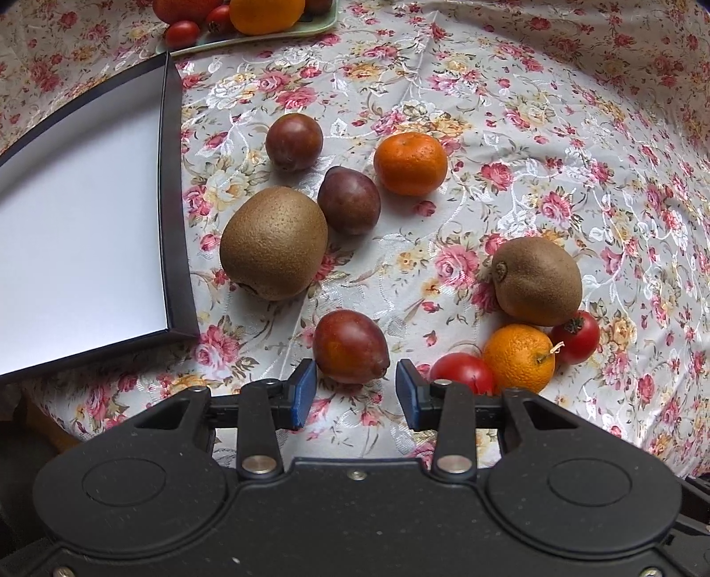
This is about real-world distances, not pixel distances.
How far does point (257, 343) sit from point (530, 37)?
0.411 meters

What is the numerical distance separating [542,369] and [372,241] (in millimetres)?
118

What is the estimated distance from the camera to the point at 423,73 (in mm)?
228

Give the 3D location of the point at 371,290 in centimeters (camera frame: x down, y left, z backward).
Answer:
(0.1, -0.7, -18.5)

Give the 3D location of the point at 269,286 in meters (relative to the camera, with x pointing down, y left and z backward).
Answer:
(-0.001, 0.042, -0.152)

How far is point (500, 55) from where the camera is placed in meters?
0.243

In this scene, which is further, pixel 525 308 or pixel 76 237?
pixel 76 237

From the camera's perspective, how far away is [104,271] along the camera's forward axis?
174mm

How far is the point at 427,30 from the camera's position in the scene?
235 mm

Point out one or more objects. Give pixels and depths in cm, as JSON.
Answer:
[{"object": "flowered bench", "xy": [554, 132], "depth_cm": 22.3}, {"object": "open white tray", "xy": [80, 231], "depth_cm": 17.9}, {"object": "reddish-purple fruit", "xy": [350, 346], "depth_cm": 14.9}]

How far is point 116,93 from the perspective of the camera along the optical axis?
18.0 centimetres

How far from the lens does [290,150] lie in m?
0.176

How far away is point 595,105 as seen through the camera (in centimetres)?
24.4

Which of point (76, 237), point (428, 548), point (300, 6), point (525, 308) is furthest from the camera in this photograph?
point (300, 6)

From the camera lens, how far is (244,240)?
0.145m

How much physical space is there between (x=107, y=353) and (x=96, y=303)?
0.188ft

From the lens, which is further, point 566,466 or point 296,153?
point 296,153

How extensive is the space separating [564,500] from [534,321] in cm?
13.0
